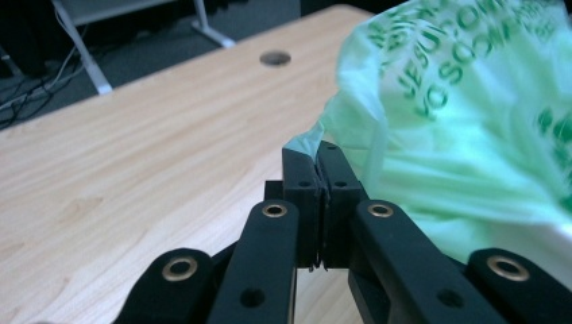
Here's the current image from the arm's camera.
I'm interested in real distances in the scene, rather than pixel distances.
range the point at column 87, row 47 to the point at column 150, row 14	46.0 centimeters
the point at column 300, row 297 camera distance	21.6 centimeters
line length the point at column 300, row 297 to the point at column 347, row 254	14.6 centimeters
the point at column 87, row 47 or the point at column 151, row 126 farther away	The point at column 87, row 47
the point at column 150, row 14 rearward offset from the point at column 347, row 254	187.4 centimeters
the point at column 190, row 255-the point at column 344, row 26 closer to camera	The point at column 190, row 255
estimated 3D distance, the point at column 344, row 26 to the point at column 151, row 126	38.7 centimeters
